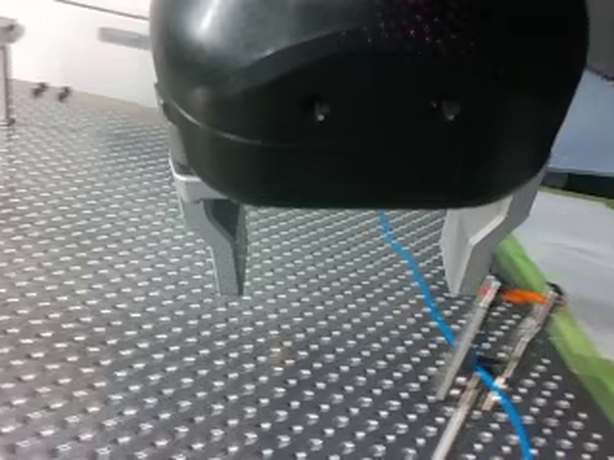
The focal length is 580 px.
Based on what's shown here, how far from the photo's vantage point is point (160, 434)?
1.070 feet

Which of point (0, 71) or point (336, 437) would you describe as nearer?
point (336, 437)

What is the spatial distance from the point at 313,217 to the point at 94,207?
8.60 inches

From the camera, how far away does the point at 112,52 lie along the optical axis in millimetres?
1199

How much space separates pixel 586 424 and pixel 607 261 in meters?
0.370

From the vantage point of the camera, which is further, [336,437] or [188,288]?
[188,288]

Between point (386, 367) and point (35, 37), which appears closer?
point (386, 367)

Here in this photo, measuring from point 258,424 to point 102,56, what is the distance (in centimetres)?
104.5

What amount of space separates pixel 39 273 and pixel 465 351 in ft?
1.069

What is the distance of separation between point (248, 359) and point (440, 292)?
21.9cm

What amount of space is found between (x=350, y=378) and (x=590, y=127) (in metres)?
0.877

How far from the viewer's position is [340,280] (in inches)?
20.51

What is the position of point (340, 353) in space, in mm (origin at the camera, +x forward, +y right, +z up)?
(429, 25, -92)

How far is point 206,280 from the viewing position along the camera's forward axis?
0.469m

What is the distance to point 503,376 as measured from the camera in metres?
0.245

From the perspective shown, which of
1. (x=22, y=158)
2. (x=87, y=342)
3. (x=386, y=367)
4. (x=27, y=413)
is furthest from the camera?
(x=22, y=158)

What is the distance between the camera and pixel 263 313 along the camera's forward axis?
1.472ft

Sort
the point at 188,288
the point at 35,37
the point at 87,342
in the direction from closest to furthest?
the point at 87,342, the point at 188,288, the point at 35,37

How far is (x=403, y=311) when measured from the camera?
496mm

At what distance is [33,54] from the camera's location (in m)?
1.171

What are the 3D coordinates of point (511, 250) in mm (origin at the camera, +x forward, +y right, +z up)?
(663, 232, -23)

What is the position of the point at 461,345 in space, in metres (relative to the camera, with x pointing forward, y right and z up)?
(0.236, 0.063, -0.047)

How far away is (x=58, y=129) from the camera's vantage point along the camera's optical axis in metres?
0.666
